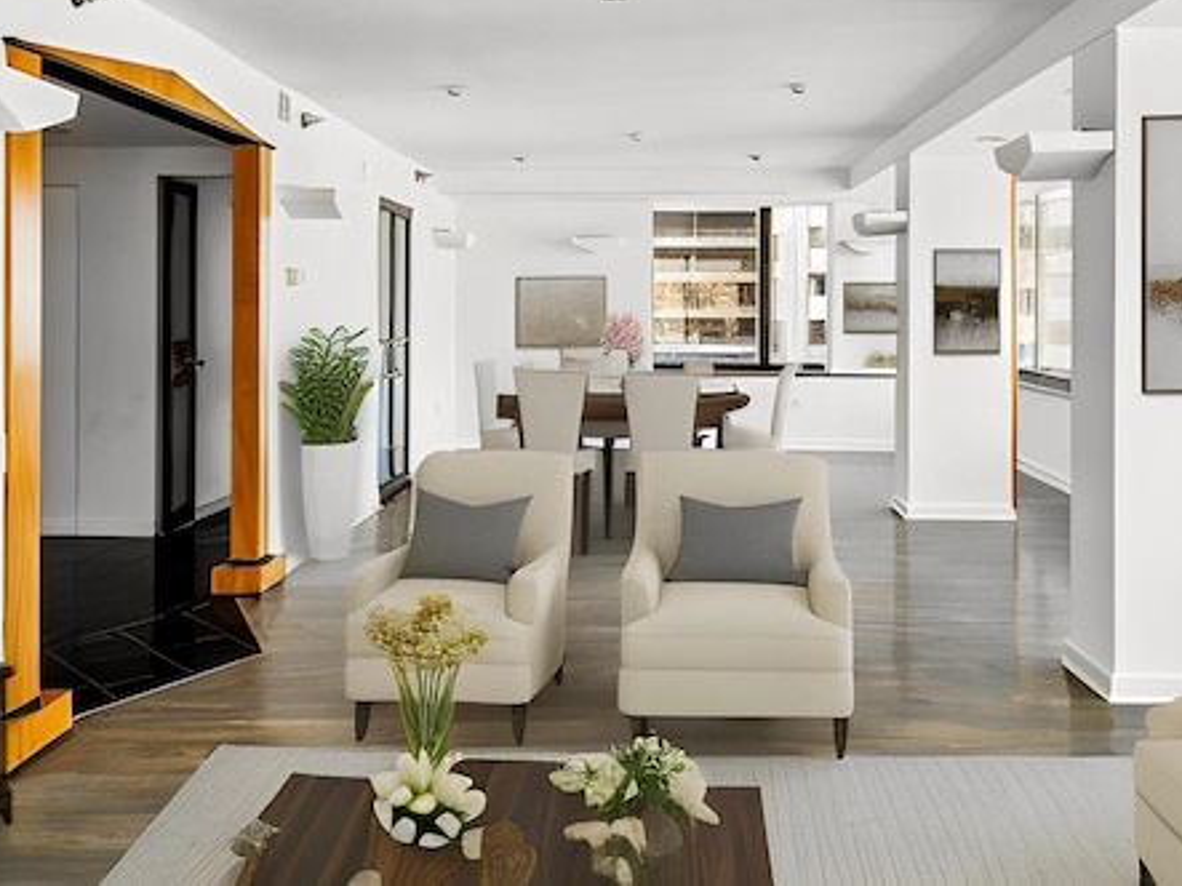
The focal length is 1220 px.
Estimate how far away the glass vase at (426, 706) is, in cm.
274.7
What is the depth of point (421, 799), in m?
2.447
